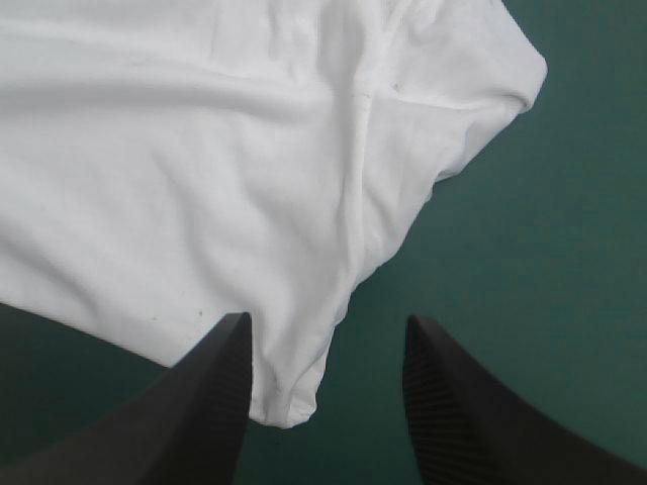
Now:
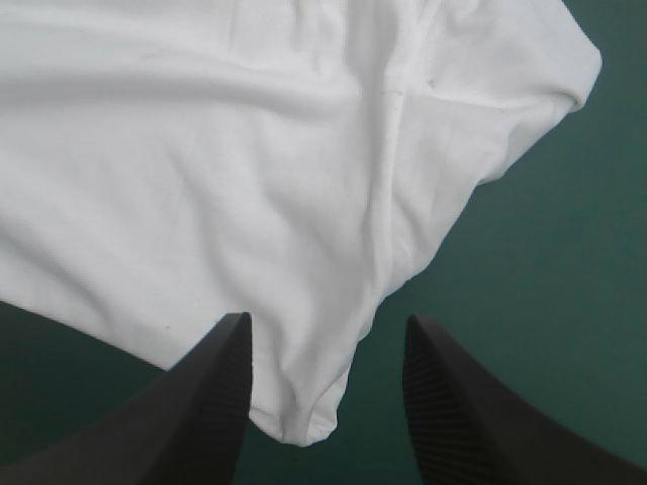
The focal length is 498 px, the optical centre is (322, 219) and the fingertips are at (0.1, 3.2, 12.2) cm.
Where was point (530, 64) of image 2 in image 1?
[483, 69]
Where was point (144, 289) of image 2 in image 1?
[130, 283]
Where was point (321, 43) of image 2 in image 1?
[296, 53]
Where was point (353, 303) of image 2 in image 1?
[329, 289]
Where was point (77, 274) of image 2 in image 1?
[66, 271]
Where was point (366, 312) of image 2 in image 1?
[341, 297]
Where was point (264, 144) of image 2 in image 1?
[244, 146]
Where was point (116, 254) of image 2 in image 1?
[104, 251]
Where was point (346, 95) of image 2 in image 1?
[319, 99]
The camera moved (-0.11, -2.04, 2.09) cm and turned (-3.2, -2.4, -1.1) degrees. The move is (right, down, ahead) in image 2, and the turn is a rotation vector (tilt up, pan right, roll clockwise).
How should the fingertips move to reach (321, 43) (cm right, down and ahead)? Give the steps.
Same point in image 1: (296, 53)
Lens distortion: small
Corrected for the turn = (296, 53) rotated by (3.2, 2.4, 1.1) degrees = (320, 21)
Parallax in y = 21 - 43 = -22 px
Pixels from centre = 21 - 219 = -198 px
Depth = (focal length · move down - pixels from centre · move ahead) / parallax = (498 · (-2.04) - (-198) · 2.09) / (-22) = (-1015.92 - (-413.82)) / (-22) = -602.1 / (-22) = 27.4 cm
Right of the camera = (x - centre x) · depth / focal length = (321 - 322) · 27.4 / 498 = -0.1 cm
Down from the camera = (y - centre y) · depth / focal length = (43 - 219) · 27.4 / 498 = -9.7 cm
Offset = (right, down, depth) - fingertips = (-0.1, -9.7, 27.4) - (0.1, 3.2, 12.2) = (-0.2, -12.9, 15.2) cm
Would the fingertips close on that exact spot? no
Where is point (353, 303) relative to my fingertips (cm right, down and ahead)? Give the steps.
Same point in image 1: (329, 289)
Lens distortion: small
Corrected for the turn = (329, 289) rotated by (3.2, 2.4, 1.1) degrees = (349, 261)
Parallax in y = 261 - 303 = -42 px
Pixels from centre = 261 - 219 = 42 px
Depth = (focal length · move down - pixels from centre · move ahead) / parallax = (498 · (-2.04) - 42 · 2.09) / (-42) = (-1015.92 - 87.78) / (-42) = -1103.7 / (-42) = 26.3 cm
Right of the camera = (x - centre x) · depth / focal length = (353 - 322) · 26.3 / 498 = 1.6 cm
Down from the camera = (y - centre y) · depth / focal length = (303 - 219) · 26.3 / 498 = 4.4 cm
Offset = (right, down, depth) - fingertips = (1.6, 4.4, 26.3) - (0.1, 3.2, 12.2) = (1.5, 1.2, 14.1) cm
Would the fingertips close on that exact spot? no
